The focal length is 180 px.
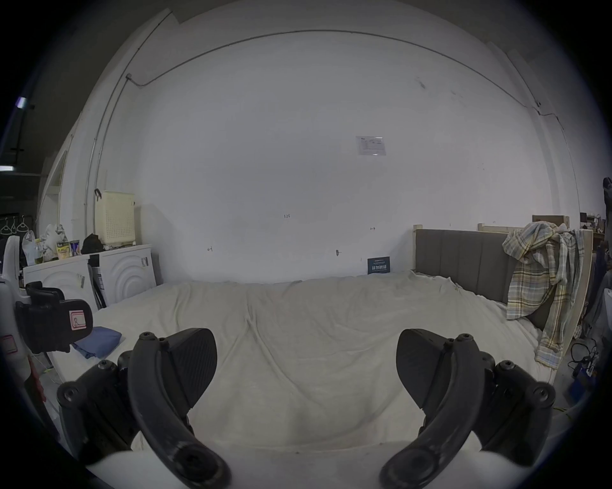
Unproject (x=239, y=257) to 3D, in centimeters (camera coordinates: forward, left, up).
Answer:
(129.9, 50.1, -9.6)

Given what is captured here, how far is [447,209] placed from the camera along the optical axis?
1.198 metres

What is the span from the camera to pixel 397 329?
0.512 m

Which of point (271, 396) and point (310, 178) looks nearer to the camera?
point (271, 396)

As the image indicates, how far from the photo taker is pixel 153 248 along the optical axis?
1.330 m

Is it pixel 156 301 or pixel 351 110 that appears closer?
pixel 156 301

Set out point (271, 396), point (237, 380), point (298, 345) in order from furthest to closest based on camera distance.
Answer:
point (298, 345), point (237, 380), point (271, 396)

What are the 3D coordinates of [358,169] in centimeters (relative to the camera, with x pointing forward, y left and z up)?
(121.3, -37.9, 54.7)

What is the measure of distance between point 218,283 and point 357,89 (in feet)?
6.323

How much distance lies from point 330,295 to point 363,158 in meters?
0.998

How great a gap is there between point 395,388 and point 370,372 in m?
0.082

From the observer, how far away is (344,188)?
1230 mm

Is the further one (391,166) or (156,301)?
(391,166)

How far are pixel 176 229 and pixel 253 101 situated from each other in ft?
4.207

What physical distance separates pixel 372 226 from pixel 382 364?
1015 mm

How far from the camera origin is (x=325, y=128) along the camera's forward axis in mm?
1188

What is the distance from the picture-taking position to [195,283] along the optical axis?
3.839 ft

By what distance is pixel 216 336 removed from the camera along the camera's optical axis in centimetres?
53.4

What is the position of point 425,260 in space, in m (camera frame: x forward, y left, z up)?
(1.008, -0.770, -0.105)

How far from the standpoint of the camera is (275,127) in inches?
47.31

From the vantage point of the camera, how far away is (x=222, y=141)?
48.20 inches

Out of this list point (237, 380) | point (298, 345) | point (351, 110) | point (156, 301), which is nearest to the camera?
point (237, 380)

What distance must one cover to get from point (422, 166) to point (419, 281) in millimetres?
943
